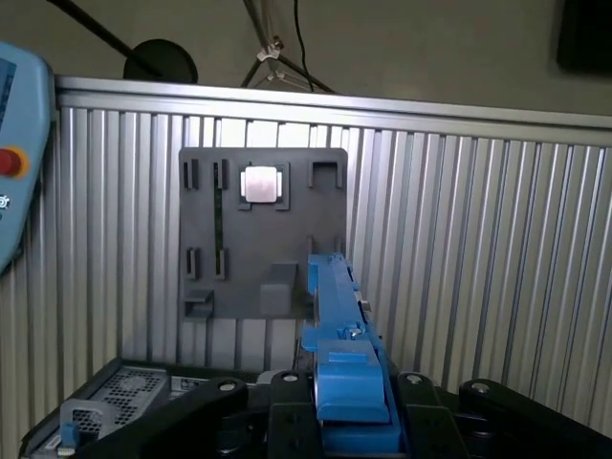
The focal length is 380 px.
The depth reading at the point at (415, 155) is 0.47 metres.
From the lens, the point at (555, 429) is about 0.09 metres away.
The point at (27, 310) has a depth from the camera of 0.48 metres.
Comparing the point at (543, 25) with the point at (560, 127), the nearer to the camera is the point at (560, 127).
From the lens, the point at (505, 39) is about 1.24 metres away.
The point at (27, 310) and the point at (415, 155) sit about 0.53 metres from each other.
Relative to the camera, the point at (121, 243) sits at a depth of 0.48 metres.
